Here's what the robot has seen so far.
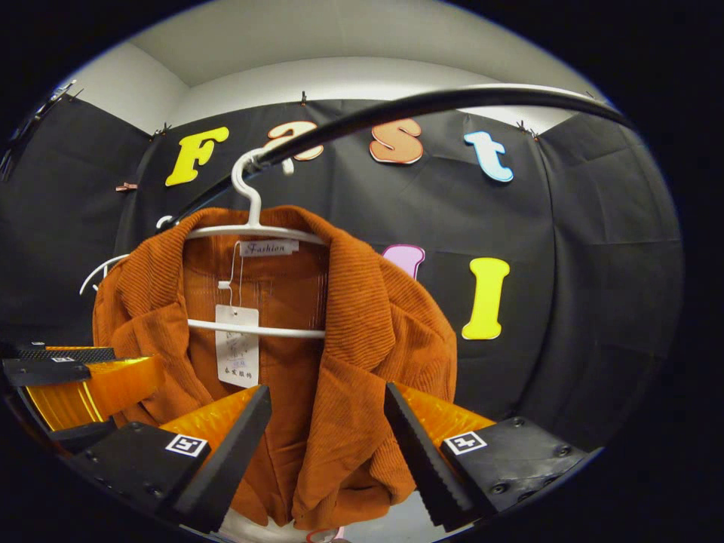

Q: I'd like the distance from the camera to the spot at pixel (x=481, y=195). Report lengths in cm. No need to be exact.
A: 74
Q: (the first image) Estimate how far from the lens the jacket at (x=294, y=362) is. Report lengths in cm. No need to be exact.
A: 20
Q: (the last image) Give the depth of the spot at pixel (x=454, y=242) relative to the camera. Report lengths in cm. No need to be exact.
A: 72
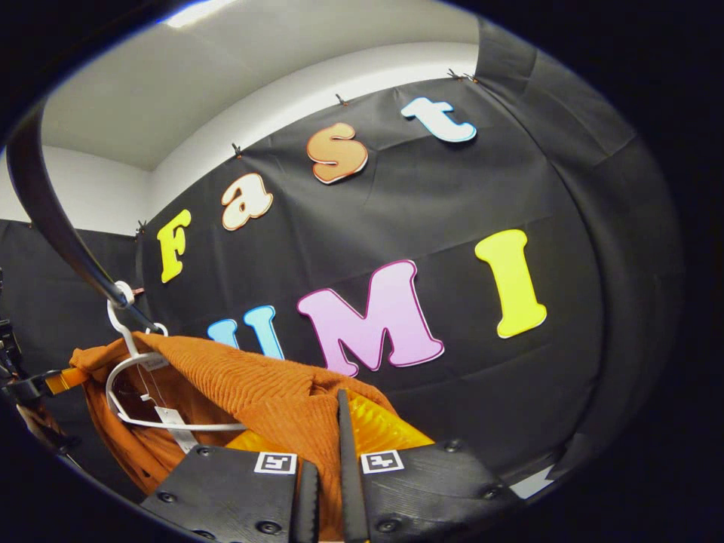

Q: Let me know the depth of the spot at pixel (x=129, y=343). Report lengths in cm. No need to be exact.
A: 14
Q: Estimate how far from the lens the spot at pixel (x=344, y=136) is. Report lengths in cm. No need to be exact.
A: 70
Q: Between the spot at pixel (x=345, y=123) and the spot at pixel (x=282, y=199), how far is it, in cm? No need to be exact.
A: 40
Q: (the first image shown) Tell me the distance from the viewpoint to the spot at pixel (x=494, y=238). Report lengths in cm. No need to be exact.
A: 72
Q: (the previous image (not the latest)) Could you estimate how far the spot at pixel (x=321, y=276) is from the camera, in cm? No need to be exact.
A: 20
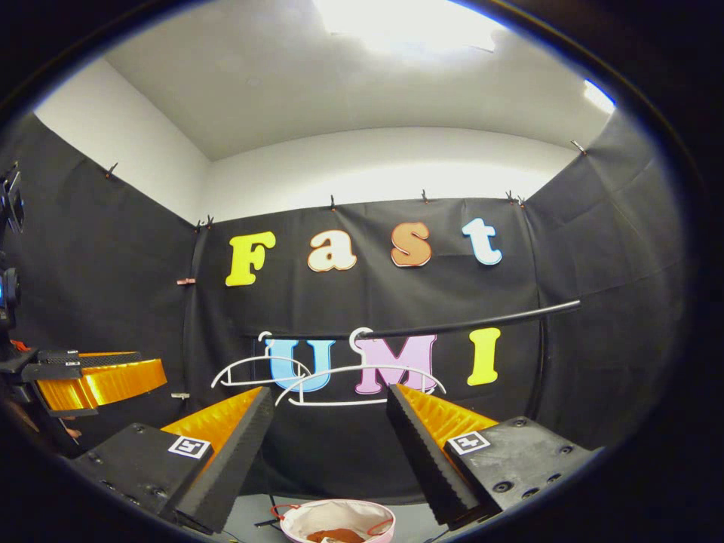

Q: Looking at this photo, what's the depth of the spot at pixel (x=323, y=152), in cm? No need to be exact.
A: 183
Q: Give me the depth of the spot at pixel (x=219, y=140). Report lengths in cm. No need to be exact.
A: 168
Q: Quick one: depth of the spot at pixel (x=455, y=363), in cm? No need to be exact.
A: 91
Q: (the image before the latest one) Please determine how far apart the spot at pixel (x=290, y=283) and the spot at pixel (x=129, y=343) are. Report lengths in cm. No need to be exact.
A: 54
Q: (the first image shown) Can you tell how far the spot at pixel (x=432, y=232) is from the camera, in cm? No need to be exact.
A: 72
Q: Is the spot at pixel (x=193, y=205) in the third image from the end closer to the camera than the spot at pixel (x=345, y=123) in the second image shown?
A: Yes
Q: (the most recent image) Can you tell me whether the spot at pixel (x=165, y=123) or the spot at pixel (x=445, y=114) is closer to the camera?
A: spot at pixel (x=165, y=123)
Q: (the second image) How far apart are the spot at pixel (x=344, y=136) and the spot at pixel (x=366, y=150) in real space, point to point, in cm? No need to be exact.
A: 11
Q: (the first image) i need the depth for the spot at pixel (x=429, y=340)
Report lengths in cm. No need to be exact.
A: 20
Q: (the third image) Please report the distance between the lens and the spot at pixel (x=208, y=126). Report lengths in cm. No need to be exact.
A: 146
